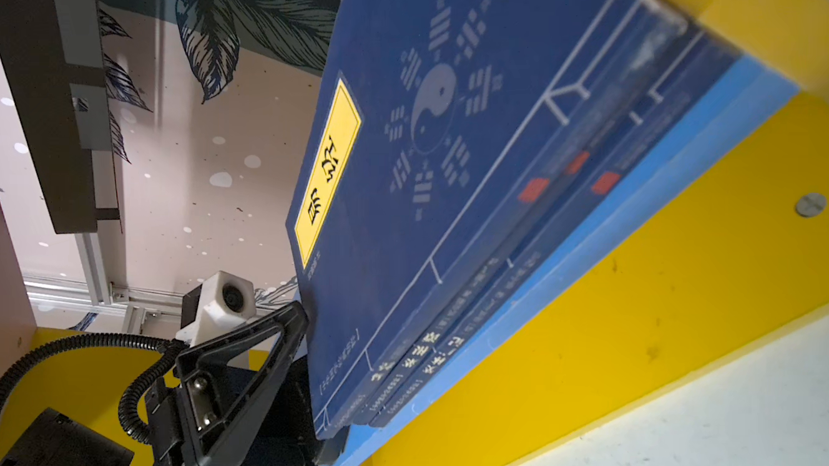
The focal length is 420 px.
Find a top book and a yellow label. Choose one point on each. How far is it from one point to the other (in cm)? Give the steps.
Top book: at (500, 44), depth ≈ 9.9 cm
Yellow label: at (341, 127), depth ≈ 18.7 cm
Gap in the image plane ≈ 4.4 cm
Depth gap = 18.7 − 9.9 = 8.8 cm
Distance = √(gap in the image plane² + depth gap²) = √(4.4² + 8.8²) = 9.8 cm
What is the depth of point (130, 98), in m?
0.50
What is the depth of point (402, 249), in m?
0.14
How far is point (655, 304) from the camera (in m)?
0.23
